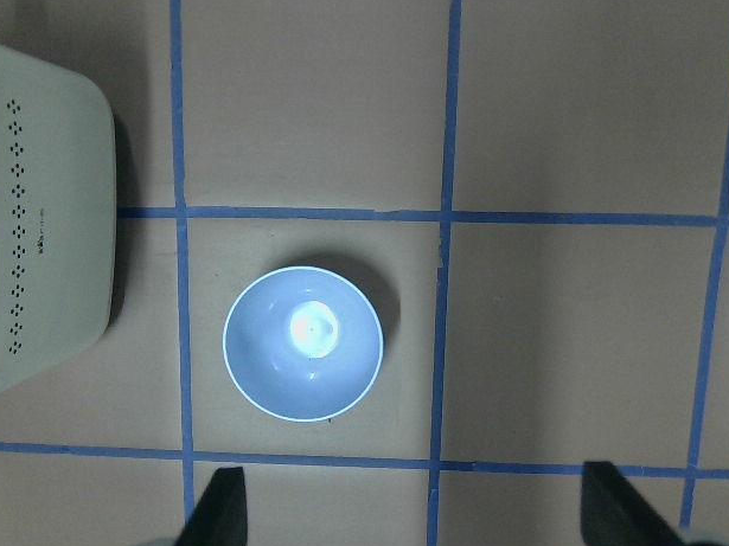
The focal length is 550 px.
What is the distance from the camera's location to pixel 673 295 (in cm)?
47.7

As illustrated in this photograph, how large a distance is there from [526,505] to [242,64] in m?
0.469

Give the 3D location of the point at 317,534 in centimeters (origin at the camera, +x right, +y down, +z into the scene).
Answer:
(-4.6, 25.2, 52.5)

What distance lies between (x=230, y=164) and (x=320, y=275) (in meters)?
0.125

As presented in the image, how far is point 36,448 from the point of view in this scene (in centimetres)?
52.5

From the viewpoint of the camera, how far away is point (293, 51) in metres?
0.458

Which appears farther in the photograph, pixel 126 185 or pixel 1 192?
pixel 126 185

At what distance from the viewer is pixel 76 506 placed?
0.532m

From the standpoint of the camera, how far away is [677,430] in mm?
496

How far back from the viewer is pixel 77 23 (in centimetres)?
46.3

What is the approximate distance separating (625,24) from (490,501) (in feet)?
1.412

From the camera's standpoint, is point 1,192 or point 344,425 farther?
point 344,425

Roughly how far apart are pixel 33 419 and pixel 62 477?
2.48 inches

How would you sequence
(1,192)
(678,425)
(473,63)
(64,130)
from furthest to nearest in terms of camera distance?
(678,425)
(473,63)
(64,130)
(1,192)

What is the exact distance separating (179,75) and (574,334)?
1.335 feet

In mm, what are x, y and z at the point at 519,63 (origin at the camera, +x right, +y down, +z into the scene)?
(127, -172, 451)

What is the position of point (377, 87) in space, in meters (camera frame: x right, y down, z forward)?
(0.011, -0.155, 0.459)

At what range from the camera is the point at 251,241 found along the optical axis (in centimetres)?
48.6

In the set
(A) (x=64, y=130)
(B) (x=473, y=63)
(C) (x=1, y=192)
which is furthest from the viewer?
(B) (x=473, y=63)

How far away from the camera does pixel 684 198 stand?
463mm

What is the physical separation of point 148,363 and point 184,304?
2.58 inches

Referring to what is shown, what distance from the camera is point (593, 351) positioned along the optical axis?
0.486 meters

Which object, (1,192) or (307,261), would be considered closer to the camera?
(1,192)
